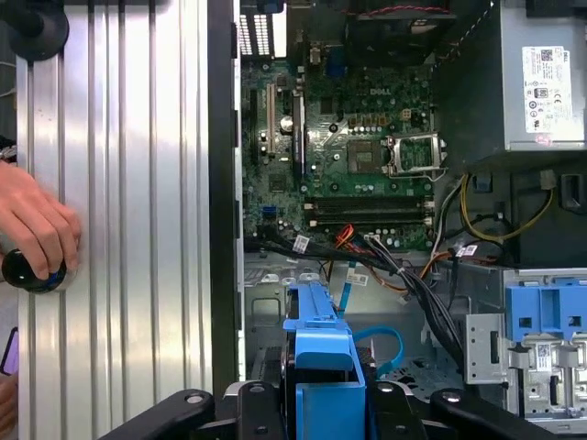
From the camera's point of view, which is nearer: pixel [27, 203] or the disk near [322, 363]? disk near [322, 363]
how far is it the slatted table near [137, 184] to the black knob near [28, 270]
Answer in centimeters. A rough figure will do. 16
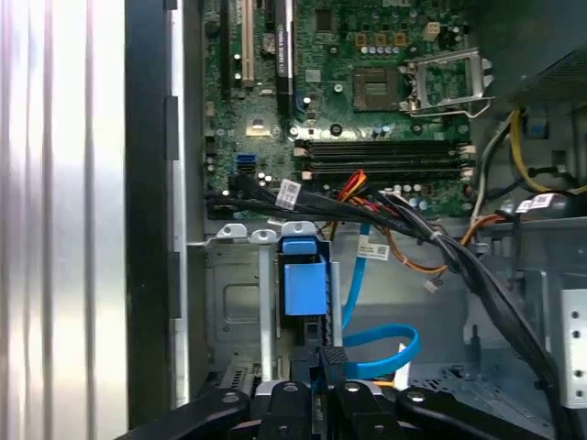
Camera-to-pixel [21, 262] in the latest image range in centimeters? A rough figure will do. 34
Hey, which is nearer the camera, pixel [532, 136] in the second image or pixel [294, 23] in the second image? pixel [294, 23] in the second image
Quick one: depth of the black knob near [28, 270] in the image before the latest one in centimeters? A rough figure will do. 41
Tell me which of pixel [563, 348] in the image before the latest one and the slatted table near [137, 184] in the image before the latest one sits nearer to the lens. pixel [563, 348] in the image before the latest one
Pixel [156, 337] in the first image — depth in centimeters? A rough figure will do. 47
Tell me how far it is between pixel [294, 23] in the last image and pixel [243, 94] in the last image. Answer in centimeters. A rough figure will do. 8
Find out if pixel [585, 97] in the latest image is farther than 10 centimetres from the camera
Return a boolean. True
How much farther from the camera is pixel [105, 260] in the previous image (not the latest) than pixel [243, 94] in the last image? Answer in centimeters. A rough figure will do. 14
